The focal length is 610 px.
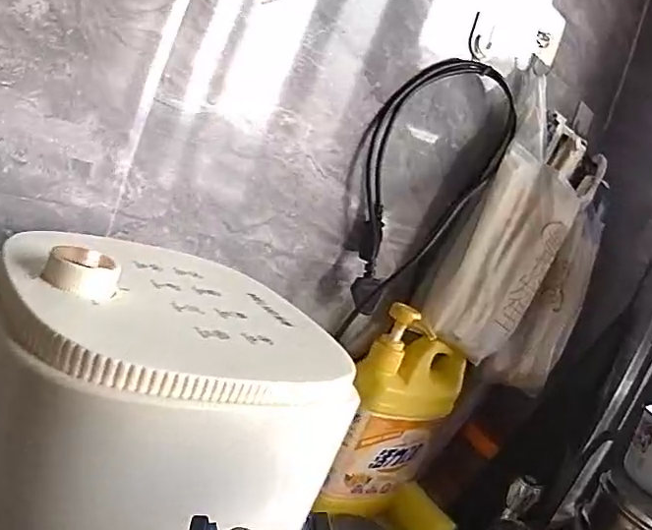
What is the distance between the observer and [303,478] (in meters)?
0.301

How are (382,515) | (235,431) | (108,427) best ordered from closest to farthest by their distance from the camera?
(108,427)
(235,431)
(382,515)

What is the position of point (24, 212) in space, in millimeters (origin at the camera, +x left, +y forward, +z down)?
(208, 388, -44)

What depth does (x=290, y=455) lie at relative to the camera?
0.935 feet

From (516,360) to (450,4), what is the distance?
39.7cm

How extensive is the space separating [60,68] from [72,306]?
20.2 cm

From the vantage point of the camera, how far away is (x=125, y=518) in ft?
0.780

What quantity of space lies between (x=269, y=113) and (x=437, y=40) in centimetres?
19.4

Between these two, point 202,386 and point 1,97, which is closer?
point 202,386

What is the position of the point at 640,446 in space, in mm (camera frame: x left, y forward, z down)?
(-390, 643, 200)

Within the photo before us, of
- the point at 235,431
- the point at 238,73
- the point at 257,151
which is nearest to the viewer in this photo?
the point at 235,431

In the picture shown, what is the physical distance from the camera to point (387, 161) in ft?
1.863

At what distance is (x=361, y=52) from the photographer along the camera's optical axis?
50.9cm

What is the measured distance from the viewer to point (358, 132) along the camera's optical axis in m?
0.539

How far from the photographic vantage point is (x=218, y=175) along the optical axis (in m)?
0.473

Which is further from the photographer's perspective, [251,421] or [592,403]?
[592,403]

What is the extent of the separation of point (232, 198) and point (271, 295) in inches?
4.80

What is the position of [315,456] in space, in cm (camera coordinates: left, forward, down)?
(0.5, 30.1, 9.8)

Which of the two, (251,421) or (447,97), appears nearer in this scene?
(251,421)

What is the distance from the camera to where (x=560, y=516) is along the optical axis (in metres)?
0.667

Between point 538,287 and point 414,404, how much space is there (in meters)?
0.190

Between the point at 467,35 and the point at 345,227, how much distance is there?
0.235 metres

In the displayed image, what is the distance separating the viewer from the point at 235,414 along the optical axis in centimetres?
25.2
